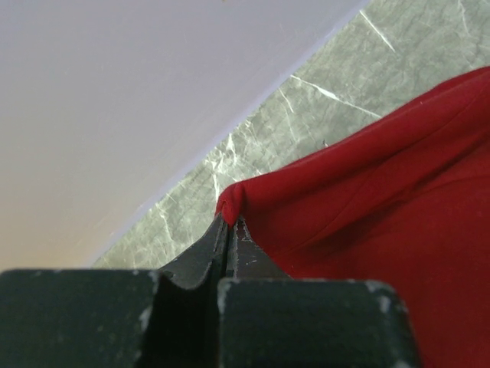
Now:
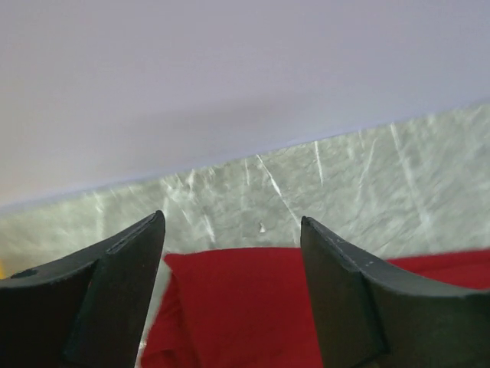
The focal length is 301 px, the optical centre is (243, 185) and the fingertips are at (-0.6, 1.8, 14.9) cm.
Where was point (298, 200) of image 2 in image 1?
[366, 90]
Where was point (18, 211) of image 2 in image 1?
[112, 245]
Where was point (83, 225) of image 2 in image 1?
[155, 235]
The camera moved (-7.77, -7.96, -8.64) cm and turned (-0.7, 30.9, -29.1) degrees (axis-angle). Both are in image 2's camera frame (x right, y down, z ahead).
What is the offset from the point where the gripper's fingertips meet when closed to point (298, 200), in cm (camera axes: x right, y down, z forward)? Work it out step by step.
Match in image 1: (366, 90)
Lens distortion: small
Without the rotation = (366, 90) rotated by (0.7, -30.9, 29.1) degrees = (232, 122)
Shift in y = 122 - 200 = -78 px
Pixels from centre = 122 - 185 = -63 px
Depth = (focal length * move down - pixels from centre * move ahead) / shift = (301 * (-7.96) - (-63) * (-8.64)) / (-78) = (-2395.96 - 544.32) / (-78) = -2940.28 / (-78) = 37.7 cm
Right of the camera = (x - centre x) * depth / focal length = (298 - 243) * 37.7 / 301 = 6.9 cm
Down from the camera = (y - centre y) * depth / focal length = (200 - 185) * 37.7 / 301 = 1.9 cm
From the fingertips = (right, down, depth) - fingertips = (6.9, 1.9, 37.7) - (-0.6, 1.8, 14.9) = (7.5, 0.1, 22.8) cm
Between the fingers? no
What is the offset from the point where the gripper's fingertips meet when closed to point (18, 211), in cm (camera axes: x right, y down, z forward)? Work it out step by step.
Match in image 1: (112, 245)
Lens distortion: small
Without the rotation = (112, 245) rotated by (0.7, -30.9, 29.1) degrees = (-194, 104)
Shift in x = -194 - 18 = -212 px
Pixels from centre = -194 - 243 = -437 px
Depth = (focal length * move right - pixels from centre * move ahead) / shift = (301 * (-7.77) - (-437) * (-8.64)) / (-212) = (-2338.77 - 3775.68) / (-212) = -6114.45 / (-212) = 28.8 cm
Right of the camera ~ -21.9 cm
Down from the camera ~ 2.5 cm
From the fingertips = (right, down, depth) - fingertips = (-21.9, 2.5, 28.8) - (-0.6, 1.8, 14.9) = (-21.3, 0.7, 13.9) cm
Between the fingers? no
